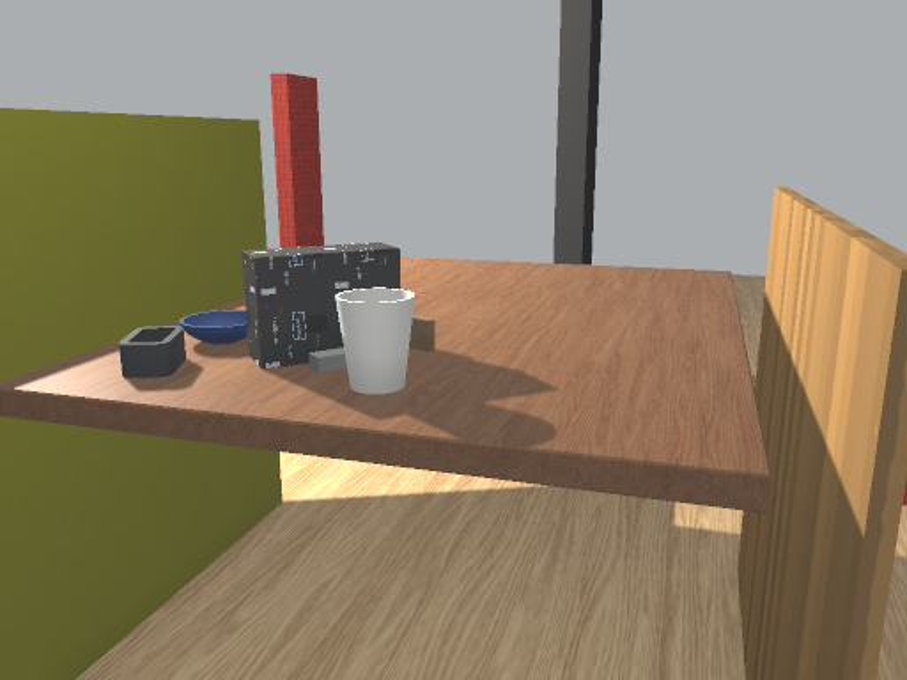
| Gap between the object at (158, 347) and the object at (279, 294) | 6.6 cm |
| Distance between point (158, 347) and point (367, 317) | 23.0 cm |
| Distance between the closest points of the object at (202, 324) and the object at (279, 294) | 3.4 cm |
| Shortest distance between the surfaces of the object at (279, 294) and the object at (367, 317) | 6.9 cm |
